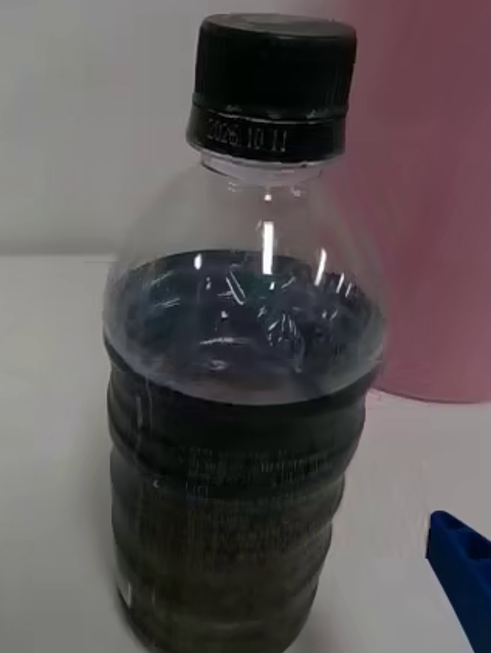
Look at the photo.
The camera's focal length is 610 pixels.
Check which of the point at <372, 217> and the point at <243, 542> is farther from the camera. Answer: That's the point at <372, 217>.
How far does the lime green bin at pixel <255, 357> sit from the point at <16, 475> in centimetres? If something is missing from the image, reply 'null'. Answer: null
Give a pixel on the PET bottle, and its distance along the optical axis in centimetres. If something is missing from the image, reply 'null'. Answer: <242, 376>, 12 cm
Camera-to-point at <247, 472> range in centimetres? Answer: 13 cm or so.
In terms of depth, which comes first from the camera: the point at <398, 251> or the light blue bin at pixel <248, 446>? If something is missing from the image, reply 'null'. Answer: null
